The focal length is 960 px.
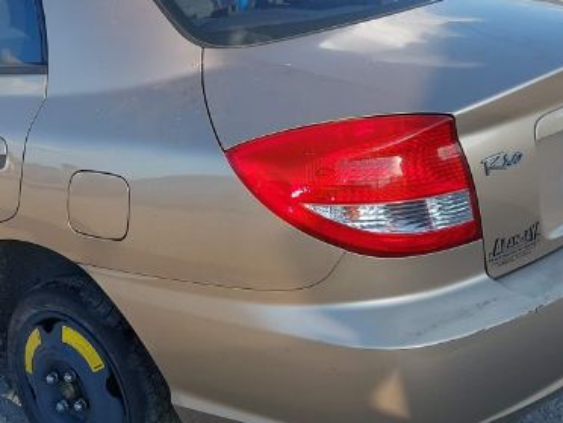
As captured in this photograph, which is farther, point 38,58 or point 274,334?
point 38,58

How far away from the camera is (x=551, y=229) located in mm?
2471

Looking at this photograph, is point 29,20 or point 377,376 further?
point 29,20

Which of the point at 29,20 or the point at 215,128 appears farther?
the point at 29,20

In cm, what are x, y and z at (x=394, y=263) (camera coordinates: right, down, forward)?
(25, 11, 220)

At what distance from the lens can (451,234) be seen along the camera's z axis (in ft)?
7.32

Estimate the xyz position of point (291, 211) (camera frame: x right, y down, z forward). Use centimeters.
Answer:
(2, 0, 218)

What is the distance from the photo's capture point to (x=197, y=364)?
2410mm

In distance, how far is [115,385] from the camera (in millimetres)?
2696

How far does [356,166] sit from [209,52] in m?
0.52

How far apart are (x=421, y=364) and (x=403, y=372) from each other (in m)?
0.04

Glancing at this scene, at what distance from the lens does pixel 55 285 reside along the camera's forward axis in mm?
2720

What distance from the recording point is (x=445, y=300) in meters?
2.24

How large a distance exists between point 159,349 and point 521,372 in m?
0.87

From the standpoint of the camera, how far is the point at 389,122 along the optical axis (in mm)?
2166

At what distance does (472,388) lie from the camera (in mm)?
2268

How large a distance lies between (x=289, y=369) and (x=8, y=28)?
4.30 ft

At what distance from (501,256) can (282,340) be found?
0.55 meters

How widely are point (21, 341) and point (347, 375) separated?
1.17m

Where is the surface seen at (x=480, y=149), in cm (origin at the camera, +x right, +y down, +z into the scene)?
(44, -14, 223)

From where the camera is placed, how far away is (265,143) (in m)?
2.20
